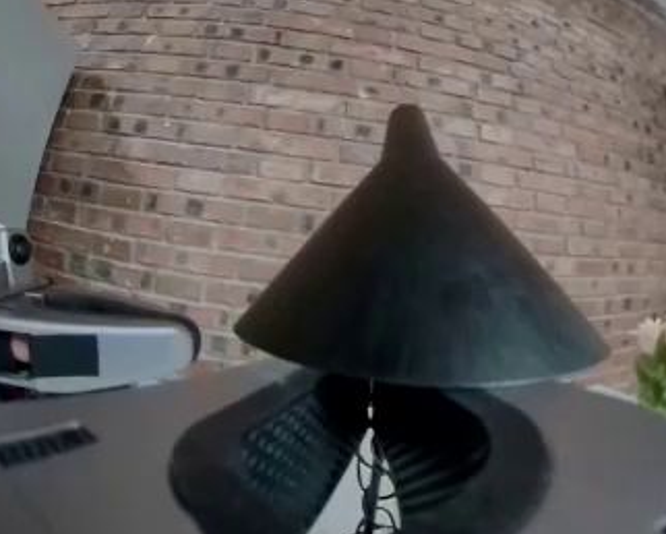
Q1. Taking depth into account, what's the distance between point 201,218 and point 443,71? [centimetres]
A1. 73.6 cm

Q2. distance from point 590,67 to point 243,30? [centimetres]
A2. 120.1 cm

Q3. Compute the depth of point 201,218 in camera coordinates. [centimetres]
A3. 69.1 cm

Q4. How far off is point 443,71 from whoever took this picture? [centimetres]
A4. 70.4 cm

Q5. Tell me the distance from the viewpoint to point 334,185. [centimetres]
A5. 70.3 cm

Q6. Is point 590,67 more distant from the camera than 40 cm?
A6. yes

